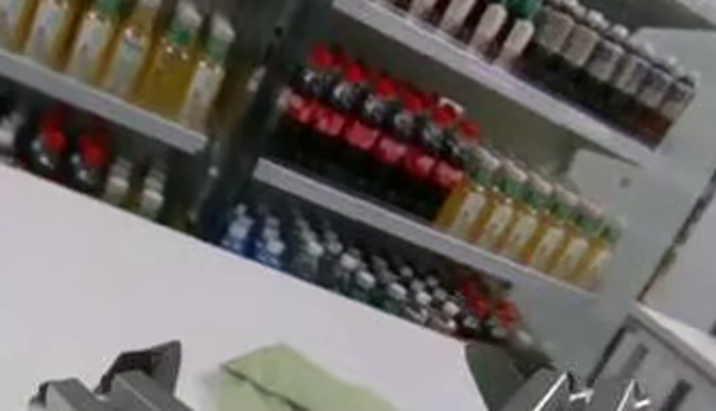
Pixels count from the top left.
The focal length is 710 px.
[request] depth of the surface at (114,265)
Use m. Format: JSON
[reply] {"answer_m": 0.50}
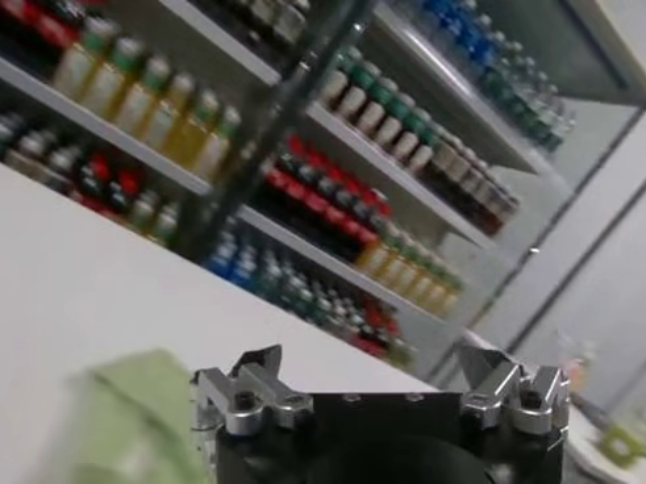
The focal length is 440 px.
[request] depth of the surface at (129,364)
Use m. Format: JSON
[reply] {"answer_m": 0.34}
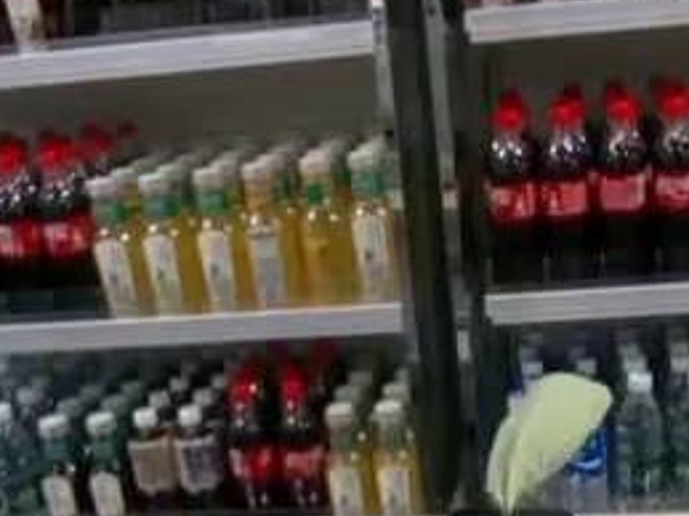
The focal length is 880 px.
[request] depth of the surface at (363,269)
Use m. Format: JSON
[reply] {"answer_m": 1.20}
